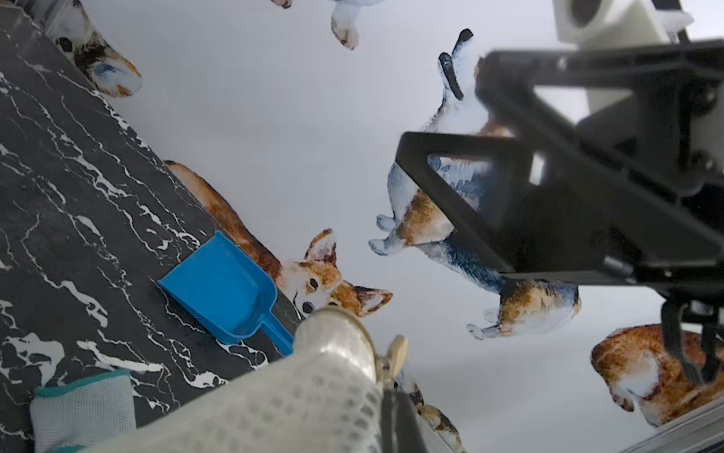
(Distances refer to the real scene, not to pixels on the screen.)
1. What distance is there between the spot at <328, 207> and the spot at <380, 45>? Reply in plain English.
Looks like 23 centimeters.
2. Depth to the spot at <453, 97>, please. Reply in plain English.
51 centimeters.
3. Seen from the camera, which is farther off, the spot at <328, 207> or the spot at <380, 45>? Reply in plain English.
The farther one is the spot at <328, 207>.
4. Depth of the spot at <237, 227> from the viewer? Reply in plain English.
Somewhere near 64 centimeters.
5. Guess how far the spot at <7, 263> is from the lens. Reply in plain English.
The spot at <7, 263> sits about 35 centimeters away.
6. In this image, is the spot at <333, 220> over 33 centimeters away from the camera?
Yes.
7. How far from the spot at <237, 227> is the spot at <7, 263>? Reply in plain English.
About 31 centimeters.
8. Could you estimate how far the spot at <388, 418> is from the camera? Reply in plain English.
That's 9 centimeters.
